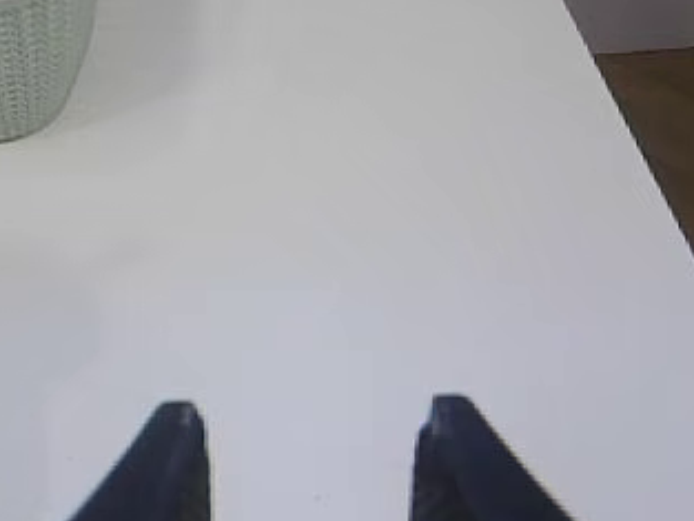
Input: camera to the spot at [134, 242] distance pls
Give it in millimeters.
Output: 462
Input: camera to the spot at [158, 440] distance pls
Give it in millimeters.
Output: 106
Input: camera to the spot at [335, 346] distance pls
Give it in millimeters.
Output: 438
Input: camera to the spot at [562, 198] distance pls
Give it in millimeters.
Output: 501
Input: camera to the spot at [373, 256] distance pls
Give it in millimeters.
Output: 469
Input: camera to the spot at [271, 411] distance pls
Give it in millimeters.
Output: 417
